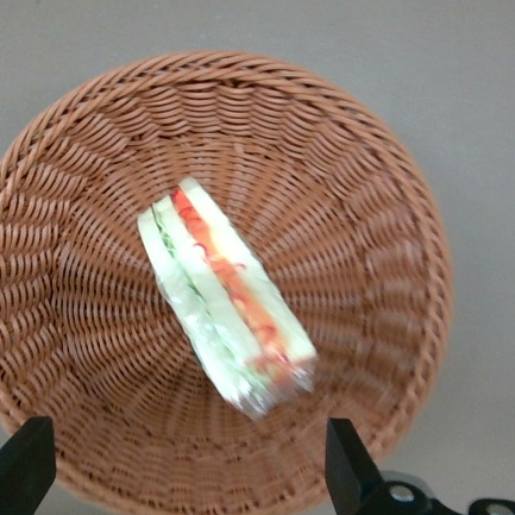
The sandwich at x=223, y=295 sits 3.3 inches from the gripper's fingertips.
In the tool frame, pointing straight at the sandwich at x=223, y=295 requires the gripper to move up.
